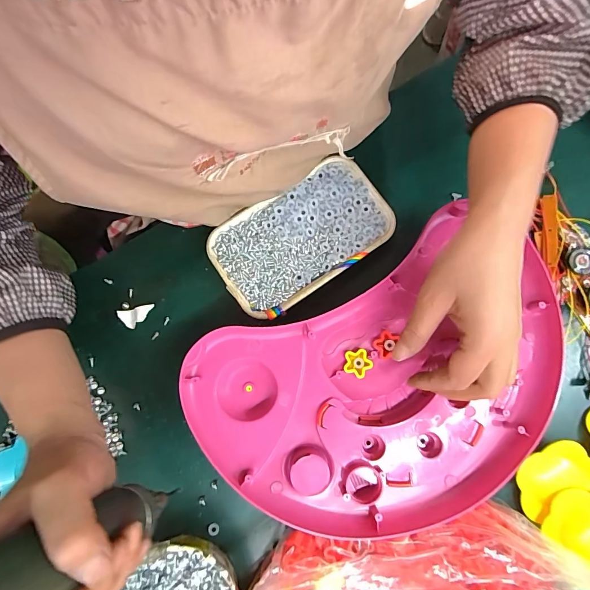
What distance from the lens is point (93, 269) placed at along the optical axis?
0.35 m

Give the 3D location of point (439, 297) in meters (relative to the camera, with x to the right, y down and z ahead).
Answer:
(0.105, 0.003, 0.248)

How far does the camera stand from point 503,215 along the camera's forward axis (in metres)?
0.24

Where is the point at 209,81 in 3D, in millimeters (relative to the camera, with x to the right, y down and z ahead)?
(-40, -99, 165)

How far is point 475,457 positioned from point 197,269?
1.045 feet

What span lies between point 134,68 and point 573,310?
419 millimetres

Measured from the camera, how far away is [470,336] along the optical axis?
0.777ft

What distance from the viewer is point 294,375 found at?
303 millimetres

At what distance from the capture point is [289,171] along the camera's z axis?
0.31 meters

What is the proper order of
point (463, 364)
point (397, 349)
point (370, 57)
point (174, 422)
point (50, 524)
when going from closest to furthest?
point (50, 524), point (370, 57), point (463, 364), point (397, 349), point (174, 422)

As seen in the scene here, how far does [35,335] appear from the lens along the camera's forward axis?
0.836 feet

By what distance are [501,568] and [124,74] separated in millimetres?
416

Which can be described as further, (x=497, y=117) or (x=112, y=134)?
(x=497, y=117)

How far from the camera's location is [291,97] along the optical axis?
0.608 feet

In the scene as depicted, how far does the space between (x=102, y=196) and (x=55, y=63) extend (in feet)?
0.32

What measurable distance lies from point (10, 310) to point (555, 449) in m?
0.48

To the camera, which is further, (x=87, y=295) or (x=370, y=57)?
(x=87, y=295)

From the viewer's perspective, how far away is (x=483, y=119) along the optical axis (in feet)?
0.90

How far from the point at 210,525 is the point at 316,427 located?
0.14 m

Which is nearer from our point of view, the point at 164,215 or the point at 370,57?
the point at 370,57

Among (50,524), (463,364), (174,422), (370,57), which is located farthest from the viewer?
(174,422)

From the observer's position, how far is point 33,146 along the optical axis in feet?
0.62

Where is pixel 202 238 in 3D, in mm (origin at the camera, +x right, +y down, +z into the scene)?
(-98, -59, 362)
